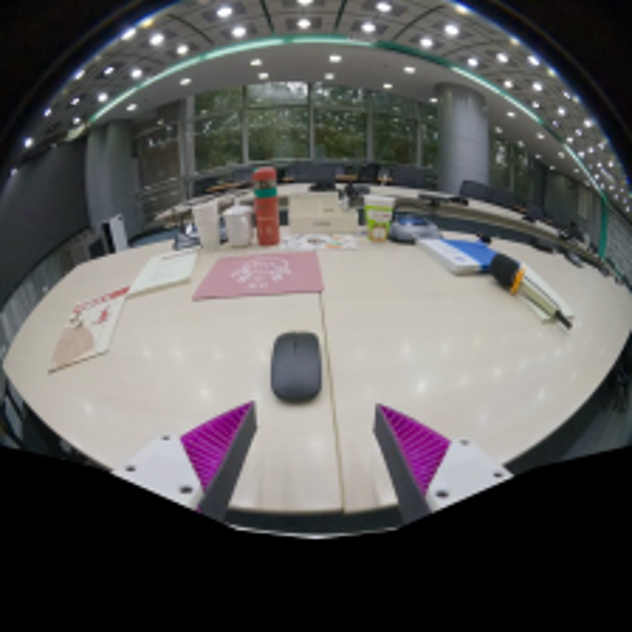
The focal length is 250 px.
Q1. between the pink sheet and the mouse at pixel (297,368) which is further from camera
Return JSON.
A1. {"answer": "pink sheet"}

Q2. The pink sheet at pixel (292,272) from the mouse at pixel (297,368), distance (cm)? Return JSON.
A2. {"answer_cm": 29.9}

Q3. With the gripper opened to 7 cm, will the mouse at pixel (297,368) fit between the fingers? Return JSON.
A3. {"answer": true}

